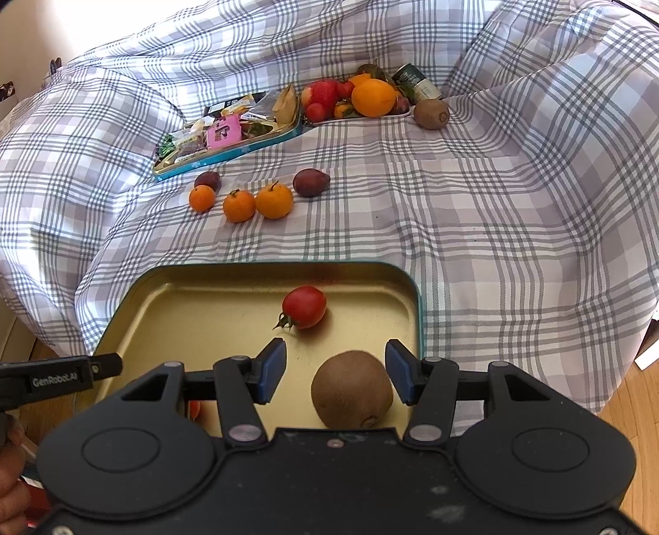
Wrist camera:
> If something were placed exactly halfway between the loose kiwi and the tomato at (x=304, y=306), would it appear to the left of the loose kiwi?
a. yes
b. no
a
> With 12 o'clock as straight ahead, which is closer to the direction of the gold tray at (x=197, y=304) for a viewer at the camera looking where it looks: 3 o'clock or 9 o'clock?
a. 3 o'clock
b. 9 o'clock
b
> What sign is the loose kiwi's horizontal offset from centre if rightward counts as positive, negative or positive?
a. positive
b. negative
a
> If the lens is focused on the tomato at (x=304, y=306), should I tell the photographer to turn the focus nearer or farther to sharpen the loose kiwi?
a. nearer
b. farther
b
> Would the loose kiwi need a longer hook than the tomato at (x=304, y=306) to pull it in to the camera?
a. yes
b. no
a
